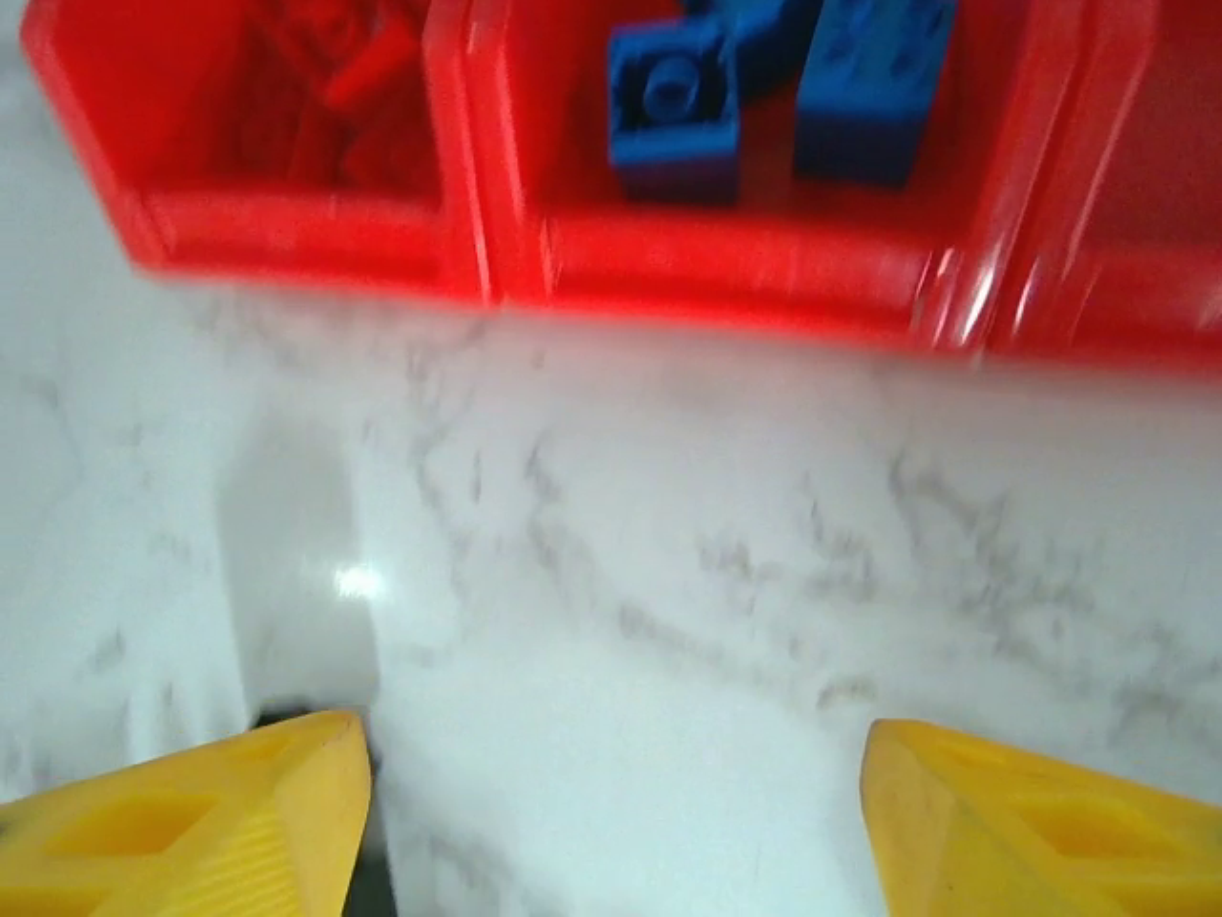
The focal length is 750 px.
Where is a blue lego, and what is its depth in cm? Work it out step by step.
Location: (875, 62)
Edges: (804, 71), (933, 100)
Apparent size = √((933 - 804)² + (100 - 71)²) = 132 px
True size ≈ 3.1 cm
Depth = focal length · true size / apparent size = 750 · 3.1 / 132 = 17.6 cm
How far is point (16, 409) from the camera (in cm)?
26.4
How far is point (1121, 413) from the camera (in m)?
0.19
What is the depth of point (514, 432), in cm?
22.5
